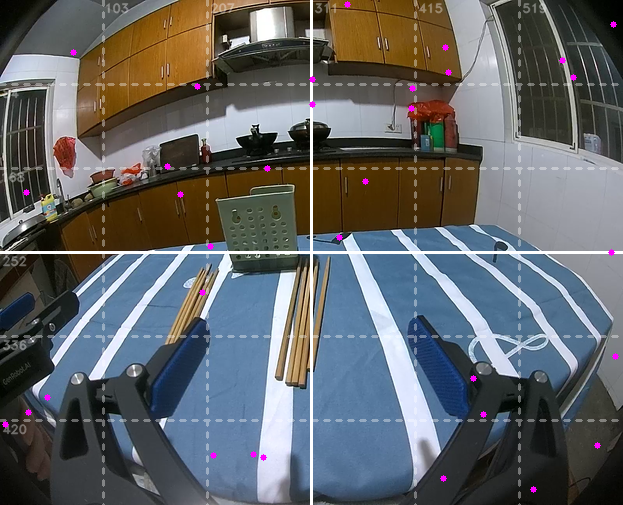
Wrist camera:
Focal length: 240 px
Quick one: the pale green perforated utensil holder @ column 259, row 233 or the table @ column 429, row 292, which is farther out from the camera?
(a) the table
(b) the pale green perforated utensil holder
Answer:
b
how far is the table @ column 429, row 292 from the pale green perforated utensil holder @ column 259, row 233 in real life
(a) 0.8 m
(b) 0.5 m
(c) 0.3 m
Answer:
c
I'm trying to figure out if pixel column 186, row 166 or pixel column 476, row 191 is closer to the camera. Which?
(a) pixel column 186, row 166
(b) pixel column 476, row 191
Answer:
b
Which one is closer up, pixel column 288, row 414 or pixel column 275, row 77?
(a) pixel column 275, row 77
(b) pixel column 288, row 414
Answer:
b
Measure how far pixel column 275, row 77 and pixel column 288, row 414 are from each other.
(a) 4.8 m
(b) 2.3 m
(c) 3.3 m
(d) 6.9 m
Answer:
b
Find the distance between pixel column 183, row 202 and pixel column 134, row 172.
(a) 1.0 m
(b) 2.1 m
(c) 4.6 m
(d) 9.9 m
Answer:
a
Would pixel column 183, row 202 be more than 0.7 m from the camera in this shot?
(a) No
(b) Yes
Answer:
b
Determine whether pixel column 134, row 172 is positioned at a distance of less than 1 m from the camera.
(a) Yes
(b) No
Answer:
b
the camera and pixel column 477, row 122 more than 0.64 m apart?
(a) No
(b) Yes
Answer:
b
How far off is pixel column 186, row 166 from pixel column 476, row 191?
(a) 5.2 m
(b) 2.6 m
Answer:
b
